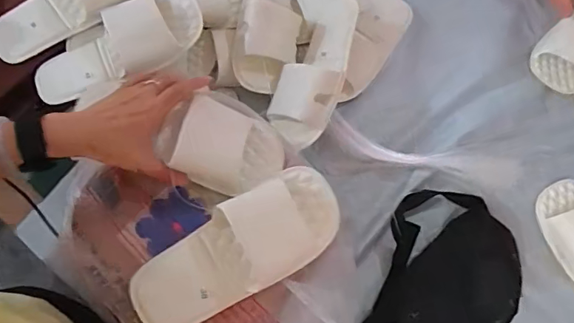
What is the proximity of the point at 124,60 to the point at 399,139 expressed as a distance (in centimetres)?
45.3

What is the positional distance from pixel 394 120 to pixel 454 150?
106mm

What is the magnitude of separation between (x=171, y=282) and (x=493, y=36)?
71.2cm

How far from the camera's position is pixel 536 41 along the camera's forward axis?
2.792 feet

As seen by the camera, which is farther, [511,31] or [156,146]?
[511,31]

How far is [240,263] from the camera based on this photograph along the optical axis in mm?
475

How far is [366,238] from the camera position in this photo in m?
0.729

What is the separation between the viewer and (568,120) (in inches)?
31.43

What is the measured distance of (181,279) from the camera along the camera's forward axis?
1.550 feet

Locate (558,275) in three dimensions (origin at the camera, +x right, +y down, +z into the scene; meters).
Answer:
(0.400, 0.168, 0.708)

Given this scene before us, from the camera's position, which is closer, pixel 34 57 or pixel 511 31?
pixel 34 57

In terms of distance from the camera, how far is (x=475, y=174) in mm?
751

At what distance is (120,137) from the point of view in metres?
0.469

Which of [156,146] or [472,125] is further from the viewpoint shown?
[472,125]

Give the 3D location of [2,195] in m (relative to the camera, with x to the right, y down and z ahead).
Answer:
(-0.479, 0.057, 0.771)

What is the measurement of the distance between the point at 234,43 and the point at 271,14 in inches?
3.11

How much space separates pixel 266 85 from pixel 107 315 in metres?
0.443

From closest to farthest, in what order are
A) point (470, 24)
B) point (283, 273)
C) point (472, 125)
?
point (283, 273)
point (472, 125)
point (470, 24)

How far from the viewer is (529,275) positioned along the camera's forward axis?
699 mm

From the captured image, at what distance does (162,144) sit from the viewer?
0.519 metres

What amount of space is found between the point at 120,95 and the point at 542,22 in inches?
30.16

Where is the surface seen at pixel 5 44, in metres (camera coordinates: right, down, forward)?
(-0.433, -0.180, 0.706)

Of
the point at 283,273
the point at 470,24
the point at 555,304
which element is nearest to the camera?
the point at 283,273
